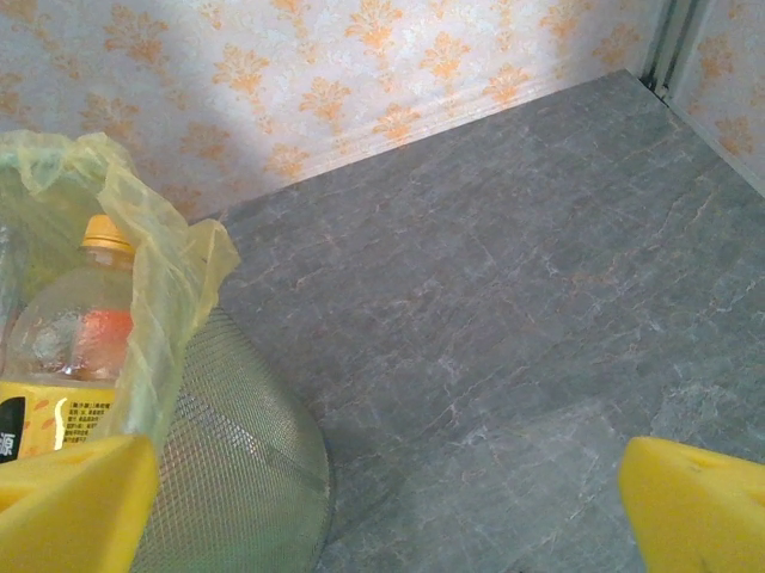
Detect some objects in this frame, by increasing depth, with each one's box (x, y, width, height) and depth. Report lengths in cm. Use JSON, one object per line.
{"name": "plastic bottle", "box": [0, 215, 134, 248], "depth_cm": 20.0}
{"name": "yellow plastic bag", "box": [0, 131, 239, 320], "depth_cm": 22.3}
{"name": "mesh trash can", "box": [133, 309, 197, 264], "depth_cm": 23.5}

